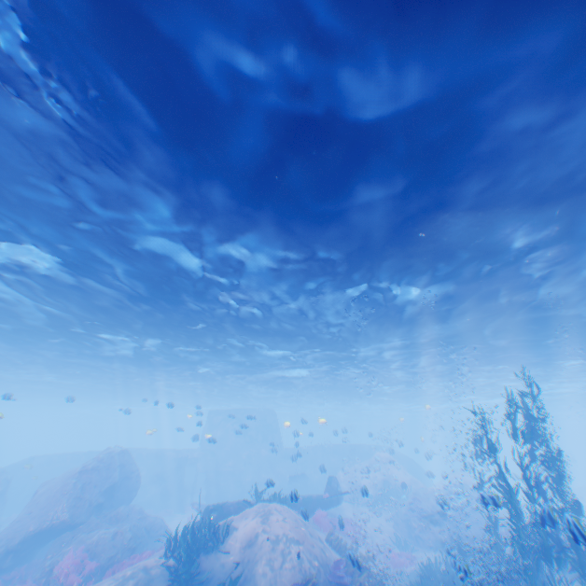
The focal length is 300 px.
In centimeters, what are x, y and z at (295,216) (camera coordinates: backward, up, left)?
(-955, 246, -8)

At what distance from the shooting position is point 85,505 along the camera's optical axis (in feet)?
58.2

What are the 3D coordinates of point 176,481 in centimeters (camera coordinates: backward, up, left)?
(-3268, -2065, 1270)

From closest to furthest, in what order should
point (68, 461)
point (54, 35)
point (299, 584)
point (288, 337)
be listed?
point (54, 35) < point (299, 584) < point (288, 337) < point (68, 461)

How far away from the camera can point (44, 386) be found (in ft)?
124

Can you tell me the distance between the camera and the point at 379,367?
27087mm

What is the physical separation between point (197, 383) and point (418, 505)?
2495cm

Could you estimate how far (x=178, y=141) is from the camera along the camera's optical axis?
286 inches

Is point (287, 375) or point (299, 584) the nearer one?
point (299, 584)

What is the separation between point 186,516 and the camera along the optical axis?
29.5m

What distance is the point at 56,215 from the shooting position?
380 inches

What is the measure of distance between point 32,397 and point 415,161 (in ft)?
200

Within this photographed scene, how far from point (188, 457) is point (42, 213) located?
3412 centimetres

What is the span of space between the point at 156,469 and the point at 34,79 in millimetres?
38154

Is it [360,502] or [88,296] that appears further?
[360,502]

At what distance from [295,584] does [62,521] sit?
1429 cm

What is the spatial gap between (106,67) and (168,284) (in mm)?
8980

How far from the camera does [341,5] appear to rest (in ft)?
16.4

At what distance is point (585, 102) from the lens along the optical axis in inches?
249

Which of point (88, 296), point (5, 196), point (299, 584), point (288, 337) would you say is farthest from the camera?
point (288, 337)

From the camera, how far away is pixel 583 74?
19.2 ft

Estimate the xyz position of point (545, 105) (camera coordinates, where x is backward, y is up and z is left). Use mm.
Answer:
(-6397, 4026, -5430)

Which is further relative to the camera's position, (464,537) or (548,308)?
(464,537)
